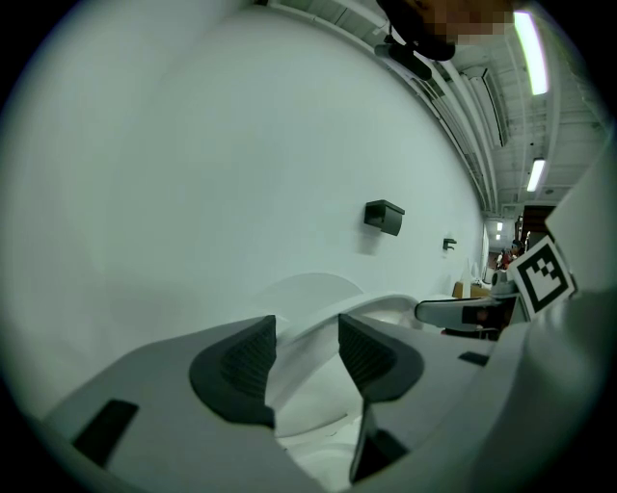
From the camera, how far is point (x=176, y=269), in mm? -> 374 mm, roughly.
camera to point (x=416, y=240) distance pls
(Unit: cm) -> It's 85.7 cm away.
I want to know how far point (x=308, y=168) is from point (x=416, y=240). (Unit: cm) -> Looks like 86.0 cm.
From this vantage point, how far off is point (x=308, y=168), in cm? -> Roughly 51.9 cm.
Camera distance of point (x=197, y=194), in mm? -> The depth is 383 mm.
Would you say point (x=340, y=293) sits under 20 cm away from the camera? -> No.
